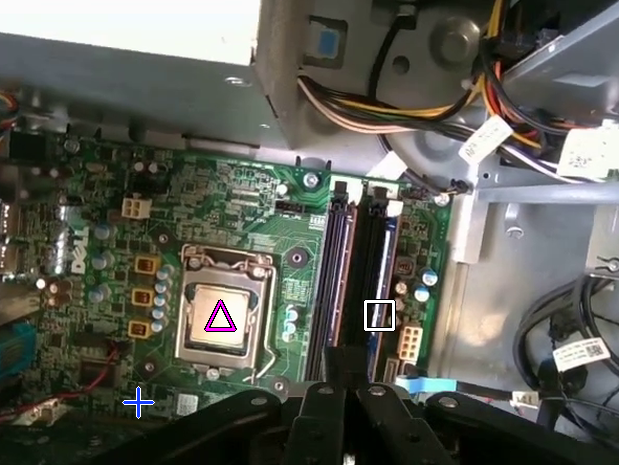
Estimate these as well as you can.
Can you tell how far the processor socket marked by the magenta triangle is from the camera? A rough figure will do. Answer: 23 centimetres
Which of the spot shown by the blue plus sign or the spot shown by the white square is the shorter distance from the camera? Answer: the spot shown by the white square
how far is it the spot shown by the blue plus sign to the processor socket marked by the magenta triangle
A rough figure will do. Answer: 7 centimetres
